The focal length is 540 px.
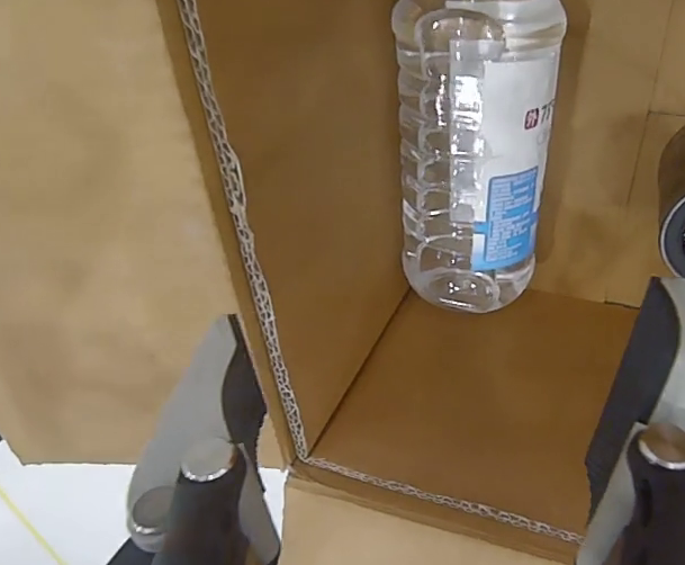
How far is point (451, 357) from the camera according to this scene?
0.266 metres

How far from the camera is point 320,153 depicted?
20.3 cm

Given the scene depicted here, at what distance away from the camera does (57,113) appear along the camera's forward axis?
15.6cm

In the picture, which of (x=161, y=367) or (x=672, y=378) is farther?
(x=161, y=367)

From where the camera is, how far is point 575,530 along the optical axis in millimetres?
188

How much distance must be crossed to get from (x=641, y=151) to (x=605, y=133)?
20mm

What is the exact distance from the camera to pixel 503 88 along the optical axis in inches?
8.15

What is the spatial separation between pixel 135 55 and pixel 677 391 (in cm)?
14.3

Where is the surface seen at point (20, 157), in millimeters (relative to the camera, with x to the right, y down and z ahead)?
(-91, -34, 166)

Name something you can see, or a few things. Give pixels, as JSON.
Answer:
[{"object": "clear water bottle", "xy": [478, 109]}]

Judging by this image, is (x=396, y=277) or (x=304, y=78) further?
(x=396, y=277)

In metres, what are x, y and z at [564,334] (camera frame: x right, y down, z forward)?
(0.114, 0.032, 0.272)

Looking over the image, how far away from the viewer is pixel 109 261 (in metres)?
0.185

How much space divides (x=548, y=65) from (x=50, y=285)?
199 mm

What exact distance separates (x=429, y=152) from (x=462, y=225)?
0.122ft

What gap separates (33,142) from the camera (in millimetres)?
163

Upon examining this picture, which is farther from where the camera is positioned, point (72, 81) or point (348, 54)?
point (348, 54)

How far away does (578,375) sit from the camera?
0.246 m
